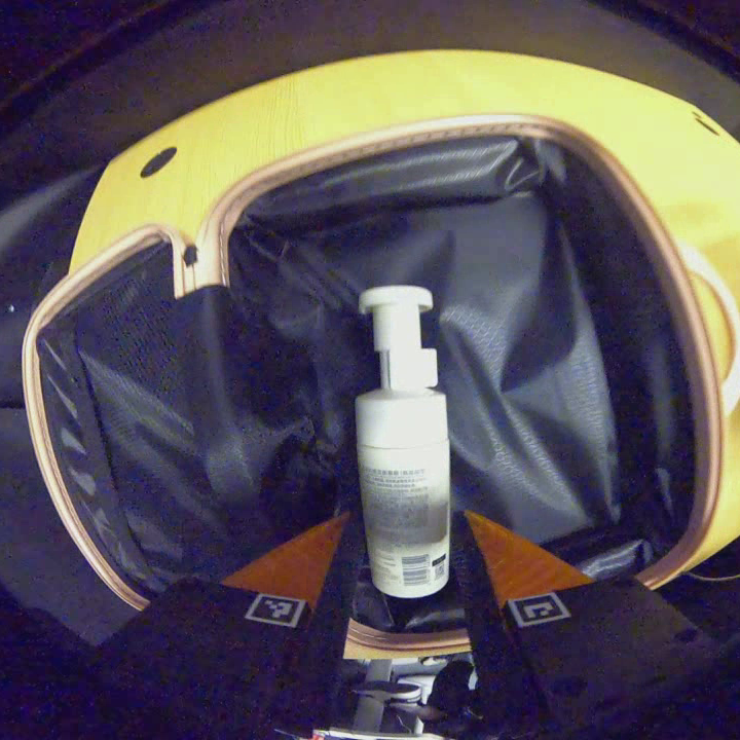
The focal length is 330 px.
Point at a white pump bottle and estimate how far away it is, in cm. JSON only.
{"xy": [403, 452], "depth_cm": 12.0}
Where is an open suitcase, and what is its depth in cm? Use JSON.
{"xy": [674, 308], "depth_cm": 12.8}
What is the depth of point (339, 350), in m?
0.18
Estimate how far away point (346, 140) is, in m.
0.13
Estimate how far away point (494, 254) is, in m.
0.18
